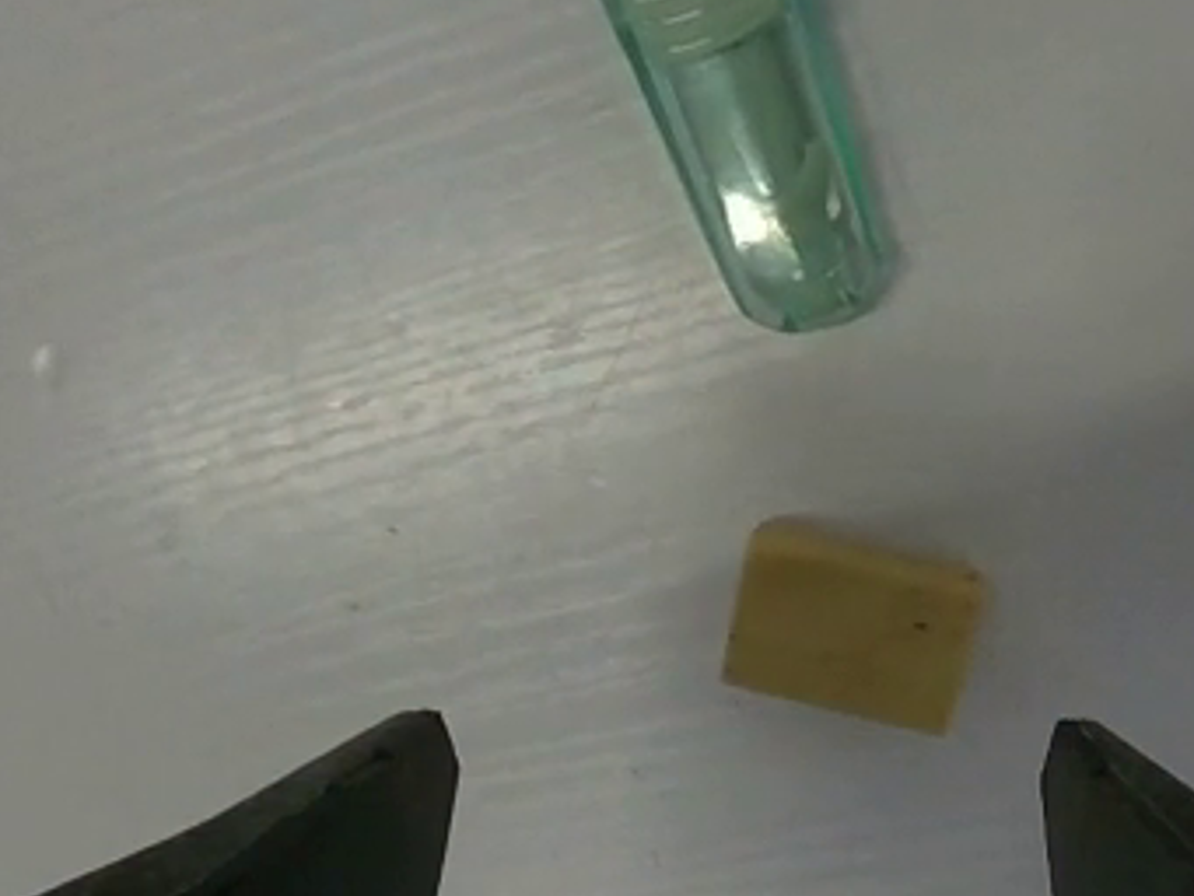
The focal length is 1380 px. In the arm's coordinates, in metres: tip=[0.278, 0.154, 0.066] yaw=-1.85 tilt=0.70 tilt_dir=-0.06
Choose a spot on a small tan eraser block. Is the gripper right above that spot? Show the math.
Small tan eraser block: at (852, 624)
Going straight down, the gripper lands at: (806, 662)
Offset right in the image ~ 0.006 m
Offset up in the image ~ 0.005 m
Image right, in the arm's axes = (cos(yaw), sin(yaw)) = (cos(-1.85), sin(-1.85)) = (-0.276, -0.961)
Image up, in the arm's axes = (-sin(yaw), cos(yaw)) = (0.961, -0.276)
Move = offset right * image right + offset up * image up = 0.006 * (-0.276, -0.961) + 0.005 * (0.961, -0.276) = (0.003, -0.007) m
New position = tip + move = (0.278, 0.154) + (0.003, -0.007) = (0.281, 0.147) m
Length of the move = sqrt(0.003**2 + (-0.007)**2) = 0.008 m
Lined up (within 0.02 m)? 0.008 < 0.02, so yes
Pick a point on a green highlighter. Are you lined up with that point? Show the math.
Green highlighter: at (702, 29)
Going straight down, the gripper lands at: (806, 662)
Offset right in the image ~ -0.013 m
Offset up in the image ~ 0.082 m
Image right, in the arm's axes = (cos(yaw), sin(yaw)) = (cos(-1.85), sin(-1.85)) = (-0.276, -0.961)
Image up, in the arm's axes = (-sin(yaw), cos(yaw)) = (0.961, -0.276)
Move = offset right * image right + offset up * image up = -0.013 * (-0.276, -0.961) + 0.082 * (0.961, -0.276) = (0.082, -0.010) m
New position = tip + move = (0.278, 0.154) + (0.082, -0.010) = (0.360, 0.144) m
Length of the move = sqrt(0.082**2 + (-0.010)**2) = 0.083 m
Lined up (within 0.02 m)? 0.083 >= 0.02, so no
